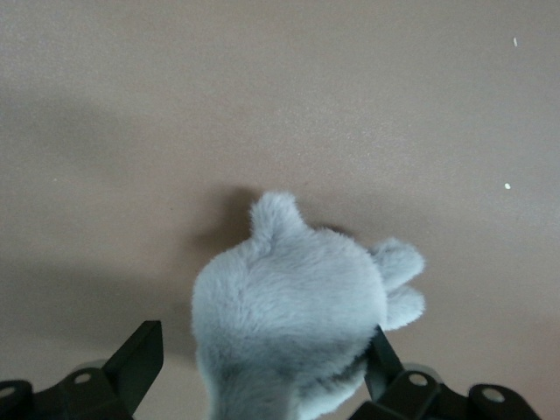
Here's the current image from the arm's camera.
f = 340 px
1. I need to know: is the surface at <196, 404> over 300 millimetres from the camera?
nope
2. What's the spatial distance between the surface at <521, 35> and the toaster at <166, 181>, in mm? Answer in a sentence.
I can't see the toaster here.
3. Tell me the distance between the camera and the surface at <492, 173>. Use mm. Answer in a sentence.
I'd estimate 204 millimetres.
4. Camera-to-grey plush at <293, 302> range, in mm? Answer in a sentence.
It's 123 millimetres away.
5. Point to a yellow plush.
This photo doesn't show any yellow plush.
